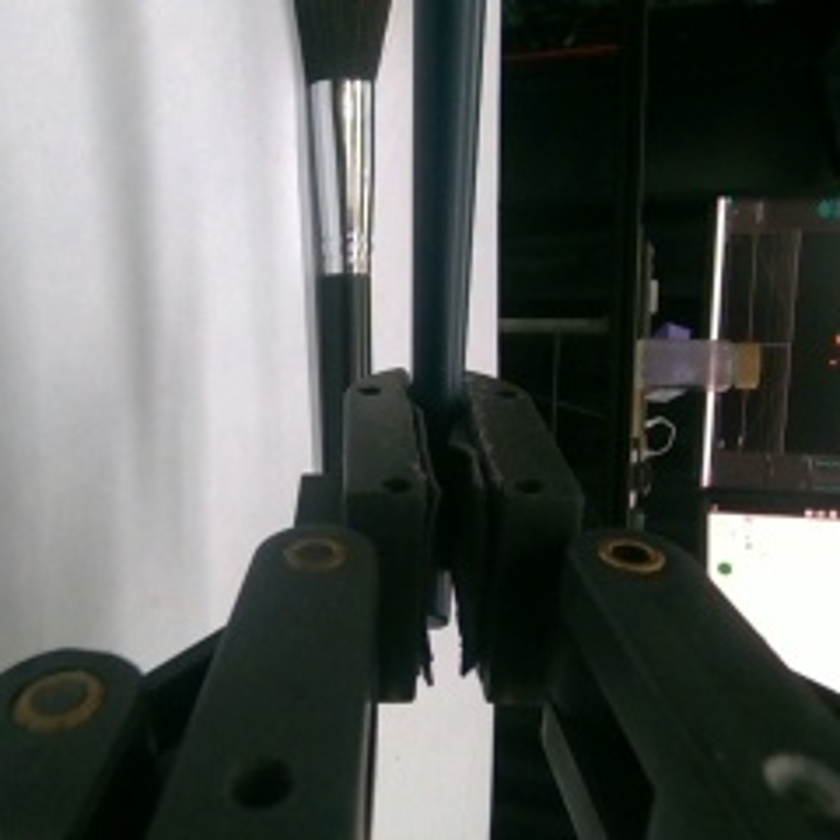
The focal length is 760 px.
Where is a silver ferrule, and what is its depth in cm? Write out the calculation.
Position in the image: (341, 113)
Endpoints: (341, 82), (341, 271)
Size in pixels = 271 - 82 = 189 px
Real size ~ 4.4 cm
Distance = focal length * real size / size in pixels = 760 * 4.4 / 189 = 17.7 cm
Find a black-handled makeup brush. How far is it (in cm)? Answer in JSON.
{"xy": [330, 36], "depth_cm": 17.4}
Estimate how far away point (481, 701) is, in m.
0.411
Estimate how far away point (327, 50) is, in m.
0.175
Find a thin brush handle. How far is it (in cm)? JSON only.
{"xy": [341, 295], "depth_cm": 18.4}
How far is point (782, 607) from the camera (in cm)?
157.2
